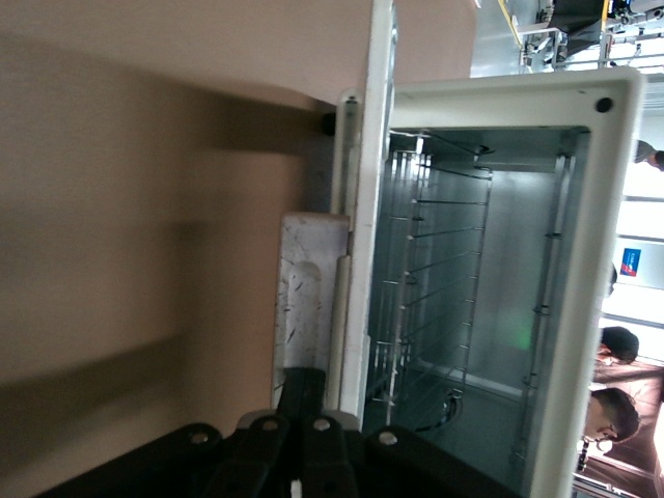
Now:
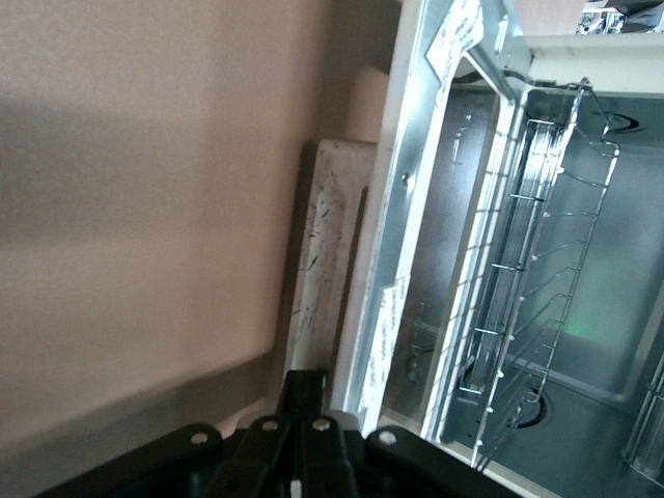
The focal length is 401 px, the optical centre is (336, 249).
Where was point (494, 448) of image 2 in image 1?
hidden
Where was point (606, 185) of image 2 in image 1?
[486, 202]
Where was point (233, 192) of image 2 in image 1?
[44, 250]
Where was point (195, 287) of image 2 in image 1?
[13, 329]
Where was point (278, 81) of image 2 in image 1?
[79, 159]
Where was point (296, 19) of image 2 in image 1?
[90, 110]
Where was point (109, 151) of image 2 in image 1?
out of view
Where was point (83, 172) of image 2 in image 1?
out of view
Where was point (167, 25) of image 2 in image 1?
out of view
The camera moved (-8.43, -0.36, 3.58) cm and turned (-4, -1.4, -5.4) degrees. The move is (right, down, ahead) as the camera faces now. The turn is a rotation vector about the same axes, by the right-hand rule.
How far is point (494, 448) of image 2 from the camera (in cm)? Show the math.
Same point in image 1: hidden, so can't triangulate
Estimated depth ≈ 31.6 cm
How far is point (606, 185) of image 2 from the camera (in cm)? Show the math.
Same point in image 1: (486, 202)
Lens distortion: small
Without the rotation = (486, 202) rotated by (4, 1.4, 5.4) degrees = (504, 188)
Parallax in x = 504 - 606 = -102 px
Pixels from centre = 504 - 336 = 168 px
Depth = (focal length · move right - pixels from centre · move ahead) / parallax = (401 · (-8.43) - 168 · 3.58) / (-102) = (-3380.43 - 601.44) / (-102) = -3981.87 / (-102) = 39.0 cm
